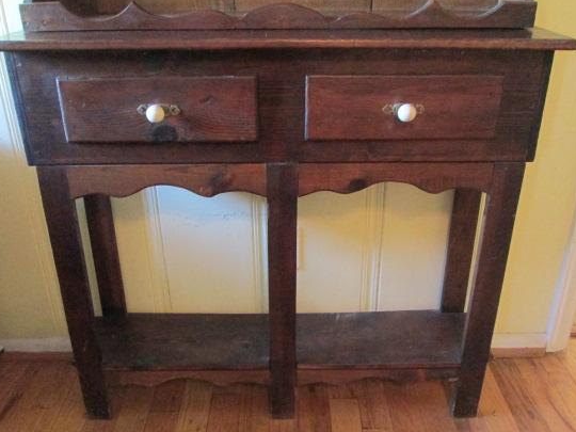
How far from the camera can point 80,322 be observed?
1.12 metres

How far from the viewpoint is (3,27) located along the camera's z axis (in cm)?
115

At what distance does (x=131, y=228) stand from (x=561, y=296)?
3.68ft

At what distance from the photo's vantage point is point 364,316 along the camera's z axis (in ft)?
4.56

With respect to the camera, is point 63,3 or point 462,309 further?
point 462,309

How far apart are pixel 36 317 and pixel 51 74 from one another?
2.58 feet

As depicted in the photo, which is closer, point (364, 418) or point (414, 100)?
point (414, 100)

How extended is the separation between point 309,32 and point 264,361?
2.32 ft

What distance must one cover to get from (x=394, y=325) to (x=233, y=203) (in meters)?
0.51

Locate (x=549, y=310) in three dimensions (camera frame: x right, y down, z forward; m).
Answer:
(0.70, 0.25, 1.43)

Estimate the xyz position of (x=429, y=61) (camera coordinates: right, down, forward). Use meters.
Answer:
(0.23, -0.26, 0.90)

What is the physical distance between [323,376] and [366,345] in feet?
0.45

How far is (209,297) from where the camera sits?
143 centimetres

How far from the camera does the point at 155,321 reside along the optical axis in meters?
1.38

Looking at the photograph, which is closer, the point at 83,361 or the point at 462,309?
the point at 83,361

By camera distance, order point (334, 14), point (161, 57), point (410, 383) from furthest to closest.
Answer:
point (410, 383)
point (334, 14)
point (161, 57)

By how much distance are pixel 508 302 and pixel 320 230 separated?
21.4 inches

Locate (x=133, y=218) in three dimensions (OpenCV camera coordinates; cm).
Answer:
(-38, 1, 133)

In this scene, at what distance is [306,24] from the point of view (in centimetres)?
94

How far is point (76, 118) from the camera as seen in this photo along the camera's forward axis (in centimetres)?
91

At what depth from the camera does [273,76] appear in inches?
35.4

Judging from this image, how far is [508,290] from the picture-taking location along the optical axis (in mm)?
1408

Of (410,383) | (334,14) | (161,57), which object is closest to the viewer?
(161,57)
